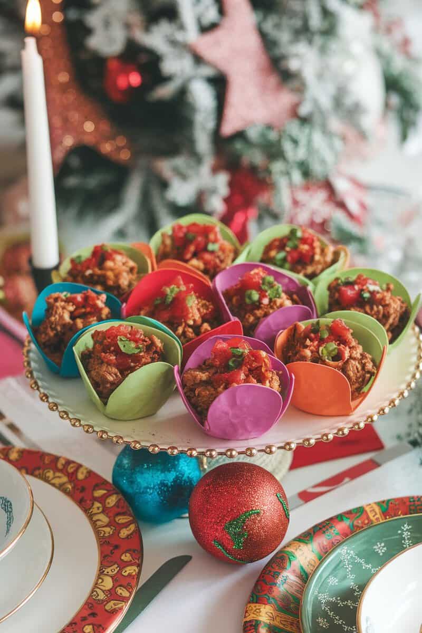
[request] What is the distance between the camera and the taco cup seen at (x=231, y=389)? (in inches) A rough figure will do. Number only.
[reply] 23
[request] Estimate depth: the colorful paper liner seen at (x=199, y=288). (in inches) A rough figure will do. Number only.
[reply] 28
[request] Does the purple paper liner seen at (x=240, y=398) fall at a range of less than 9.9 inches from the camera? Write 1 for yes and 0 for no.
[reply] 0
[request] Distance between the purple paper liner seen at (x=240, y=398) and the green paper liner seen at (x=281, y=233) please
(in inches) A rough figure will do. Number only.
[reply] 9
[request] Depth of the red ball ornament seen at (x=238, y=512) from the viewer? (in inches) A rough figure will do. Number only.
[reply] 23
[request] Along the viewing direction, how far away is the spot at pixel (x=395, y=522)? (in inches) A rough figure will do. Number only.
[reply] 24
[request] What distance separates the red napkin seen at (x=338, y=447) from the camera? (in inches) A rough figure will do. Number only.
[reply] 29
